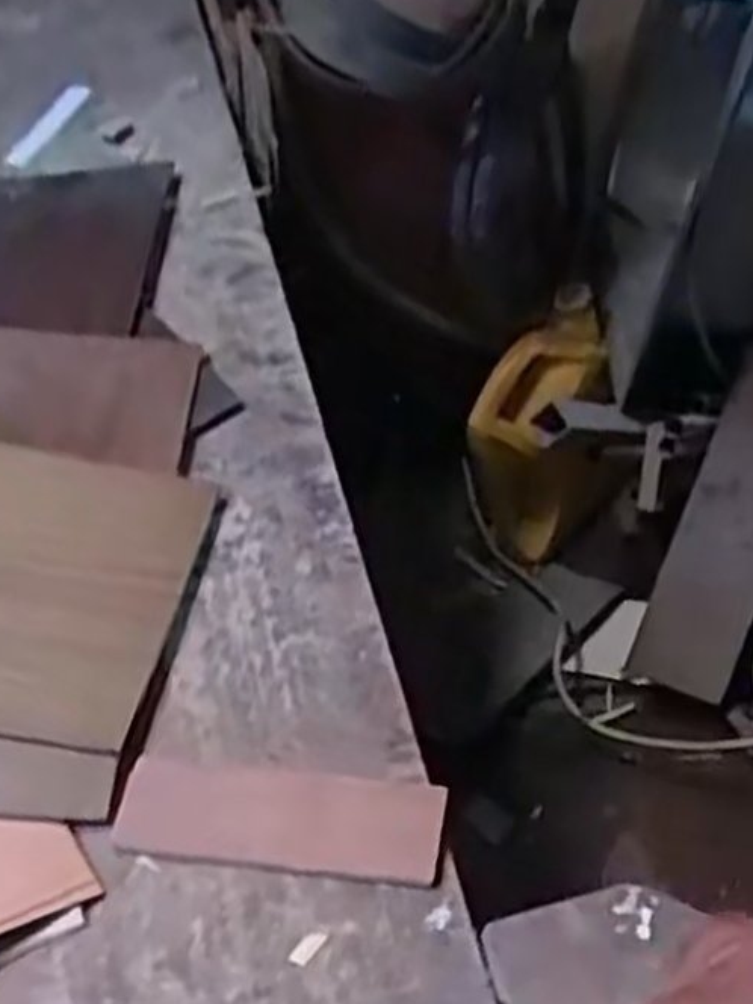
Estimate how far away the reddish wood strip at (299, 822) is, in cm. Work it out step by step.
Opposite edges: (121, 801), (442, 836)
Physical span ≈ 15.9 cm
Span in the image = √((442 - 121)² + (836 - 801)²) = 323 px
Focal length ≈ 1160 px
Depth = focal length × physical span / span in the image = 1160 × 15.9 / 323 = 57.1 cm
